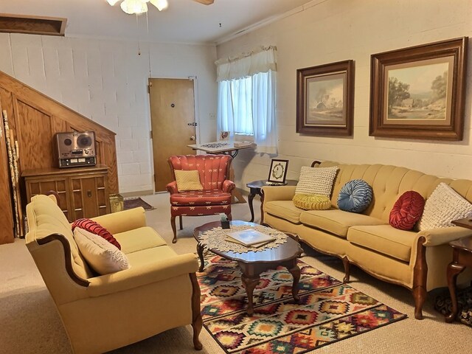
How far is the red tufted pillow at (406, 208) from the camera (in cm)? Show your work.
Opposite edges: (415, 191), (396, 229)
Actual span ≈ 32.4 cm
Span in pixels = √((415 - 396)² + (229 - 191)²) = 42 px
Focal length ≈ 390 px
Depth = focal length × actual span / span in pixels = 390 × 32.4 / 42 = 300.9 cm
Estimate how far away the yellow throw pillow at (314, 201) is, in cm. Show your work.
Opposite edges: (292, 201), (331, 203)
Actual span ≈ 37.2 cm
Span in pixels = √((331 - 292)² + (203 - 201)²) = 39 px
Depth = focal length × actual span / span in pixels = 390 × 37.2 / 39 = 372.0 cm
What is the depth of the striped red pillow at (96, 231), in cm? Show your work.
Opposite edges: (71, 226), (120, 244)
Actual span ≈ 34.9 cm
Span in pixels = √((120 - 71)² + (244 - 226)²) = 52 px
Depth = focal length × actual span / span in pixels = 390 × 34.9 / 52 = 261.8 cm
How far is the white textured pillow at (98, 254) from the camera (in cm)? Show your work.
Opposite edges: (75, 228), (128, 269)
Actual span ≈ 36.3 cm
Span in pixels = √((128 - 75)² + (269 - 228)²) = 67 px
Depth = focal length × actual span / span in pixels = 390 × 36.3 / 67 = 211.3 cm
